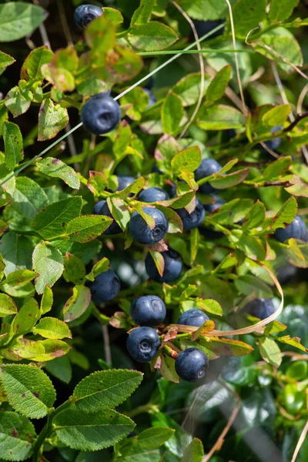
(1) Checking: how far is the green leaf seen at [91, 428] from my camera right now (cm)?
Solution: Somewhere near 17.2 centimeters.
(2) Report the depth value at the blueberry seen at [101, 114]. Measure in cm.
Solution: I'd say 16.3 centimeters.
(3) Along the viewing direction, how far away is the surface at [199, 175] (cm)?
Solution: Roughly 19.8 centimeters from the viewpoint.
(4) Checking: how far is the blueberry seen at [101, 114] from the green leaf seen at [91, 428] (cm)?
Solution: They're about 6.5 centimeters apart.
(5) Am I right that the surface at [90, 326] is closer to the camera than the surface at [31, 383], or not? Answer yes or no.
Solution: No
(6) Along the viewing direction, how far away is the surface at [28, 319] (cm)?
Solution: The surface at [28, 319] sits about 16.6 centimeters away.
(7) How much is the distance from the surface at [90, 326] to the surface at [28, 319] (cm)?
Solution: It comes to 6.2 centimeters.
